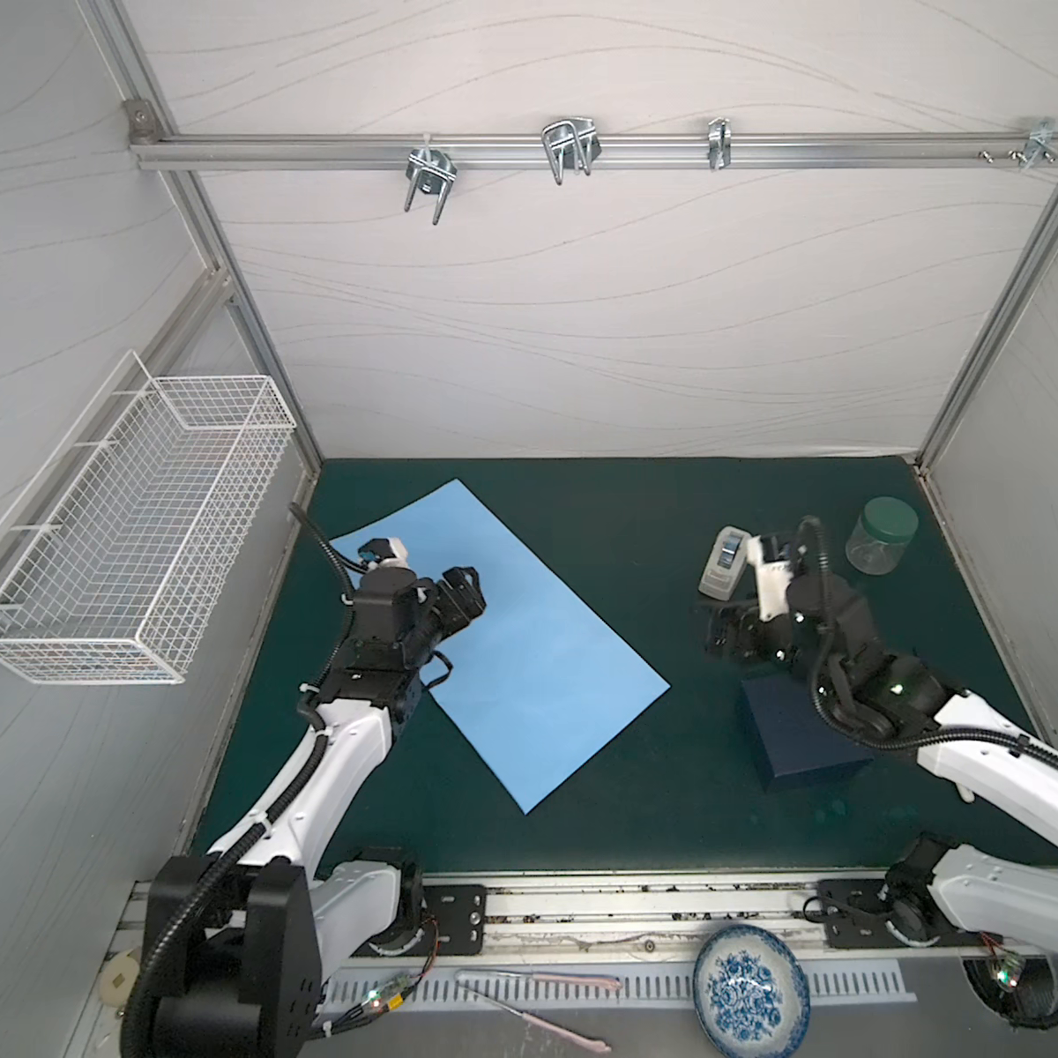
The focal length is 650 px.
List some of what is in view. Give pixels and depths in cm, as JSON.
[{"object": "green lid clear jar", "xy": [877, 542], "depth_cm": 102.8}]
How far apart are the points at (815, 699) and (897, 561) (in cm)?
57.5
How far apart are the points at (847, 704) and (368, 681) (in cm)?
44.7
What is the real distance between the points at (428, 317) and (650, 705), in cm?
69.9
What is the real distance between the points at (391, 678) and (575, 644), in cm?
41.0
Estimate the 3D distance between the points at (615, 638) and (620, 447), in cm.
40.8
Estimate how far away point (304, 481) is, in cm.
125.1
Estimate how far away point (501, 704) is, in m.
0.89
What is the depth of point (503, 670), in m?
0.97
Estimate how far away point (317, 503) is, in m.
1.21
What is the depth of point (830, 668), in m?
0.59
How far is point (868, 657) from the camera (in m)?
0.59
